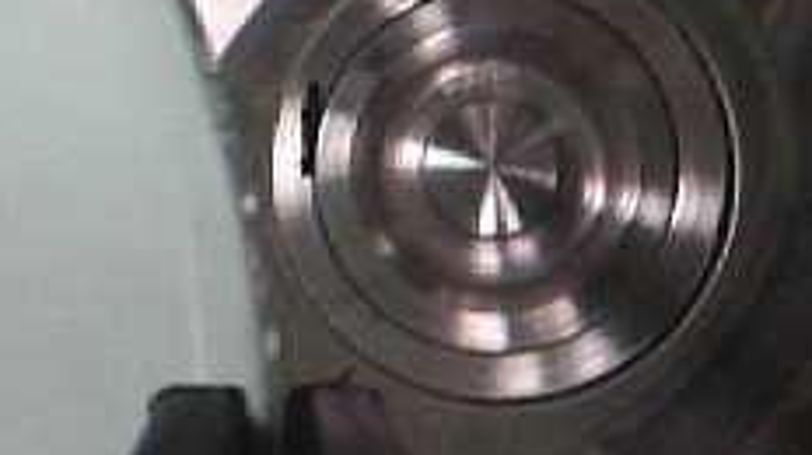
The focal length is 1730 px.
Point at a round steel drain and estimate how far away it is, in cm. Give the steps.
Location: (502, 173)
Endpoints: (278, 44), (723, 267)
Size in pixels = √((723 − 278)² + (267 − 44)²) = 498 px
Physical size ≈ 11.9 cm
Depth = focal length × physical size / size in pixels = 1730 × 11.9 / 498 = 41.3 cm
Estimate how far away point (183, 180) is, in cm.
13.4
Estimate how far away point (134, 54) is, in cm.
13.7
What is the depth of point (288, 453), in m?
0.105
